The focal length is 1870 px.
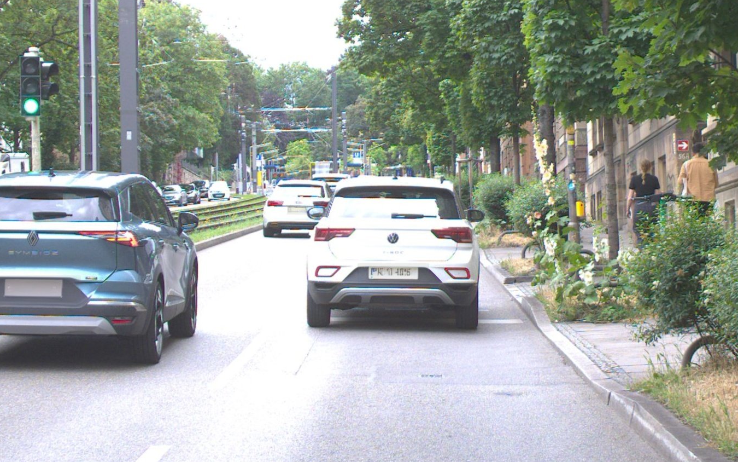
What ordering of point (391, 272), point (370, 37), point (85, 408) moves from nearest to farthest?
point (85, 408) < point (391, 272) < point (370, 37)

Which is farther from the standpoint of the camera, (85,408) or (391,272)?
(391,272)

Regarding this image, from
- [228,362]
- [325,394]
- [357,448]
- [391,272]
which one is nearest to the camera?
[357,448]

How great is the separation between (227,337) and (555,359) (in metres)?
3.60

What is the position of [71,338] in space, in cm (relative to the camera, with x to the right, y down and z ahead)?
(-220, 79, 1395)

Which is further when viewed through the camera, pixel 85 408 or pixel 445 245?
pixel 445 245

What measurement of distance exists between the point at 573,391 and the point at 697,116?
113 inches

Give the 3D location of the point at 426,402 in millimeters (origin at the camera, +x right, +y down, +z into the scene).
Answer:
(400, 1183, 13055)

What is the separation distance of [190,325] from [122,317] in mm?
2995

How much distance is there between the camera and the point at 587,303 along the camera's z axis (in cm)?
1975

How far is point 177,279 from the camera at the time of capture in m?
15.9

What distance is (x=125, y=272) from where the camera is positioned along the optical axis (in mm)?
14158

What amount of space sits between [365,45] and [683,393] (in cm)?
3475

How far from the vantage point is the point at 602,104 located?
20.3 m

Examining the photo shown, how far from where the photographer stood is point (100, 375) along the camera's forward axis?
1479cm

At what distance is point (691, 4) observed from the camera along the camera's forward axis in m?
11.5

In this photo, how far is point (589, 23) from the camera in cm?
2022

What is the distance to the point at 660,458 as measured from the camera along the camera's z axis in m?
10.3

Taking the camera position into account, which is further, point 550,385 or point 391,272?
point 391,272

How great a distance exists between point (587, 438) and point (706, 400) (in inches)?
29.1

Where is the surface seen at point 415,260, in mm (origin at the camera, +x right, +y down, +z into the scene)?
(452, 280, 18178)

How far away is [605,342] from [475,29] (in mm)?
21327

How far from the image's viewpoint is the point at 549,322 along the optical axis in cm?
1980
